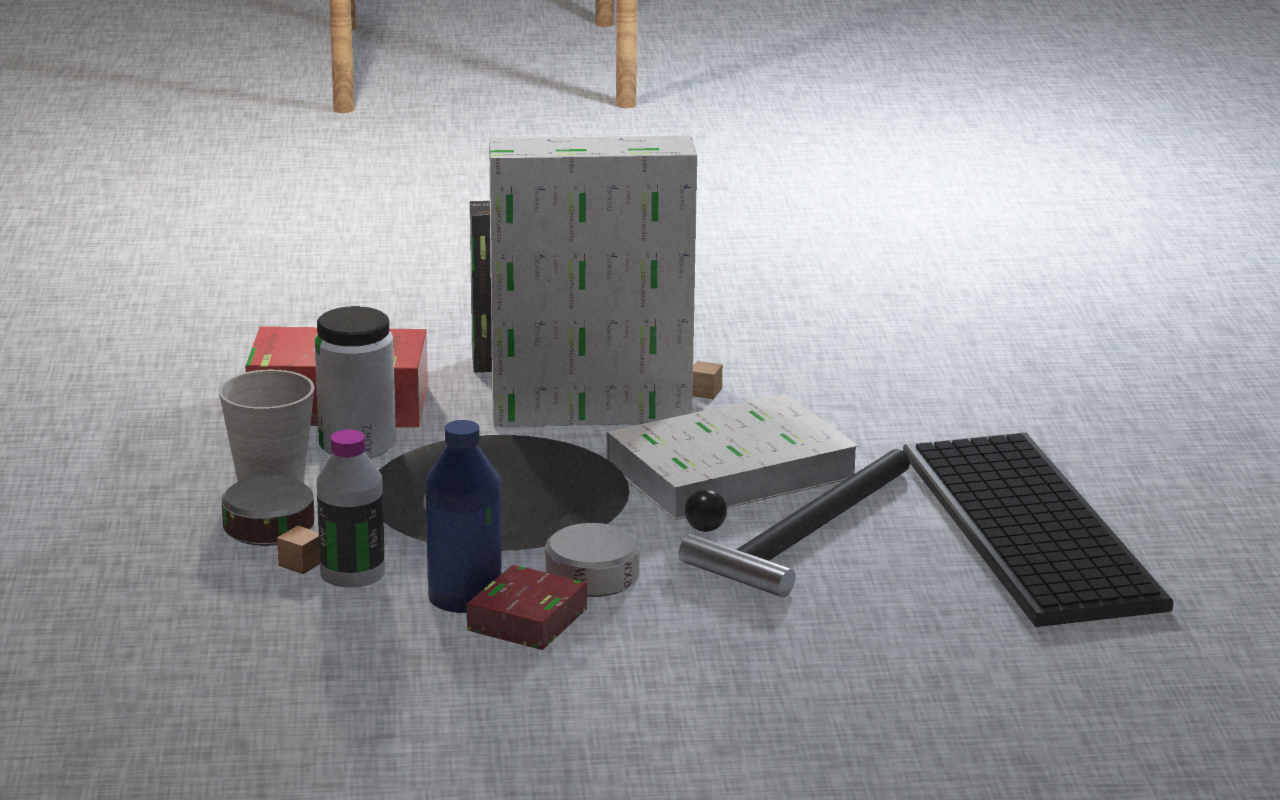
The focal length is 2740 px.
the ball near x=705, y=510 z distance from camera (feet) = 8.3
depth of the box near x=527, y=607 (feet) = 7.8
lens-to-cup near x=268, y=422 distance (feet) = 8.5
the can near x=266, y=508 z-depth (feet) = 8.3
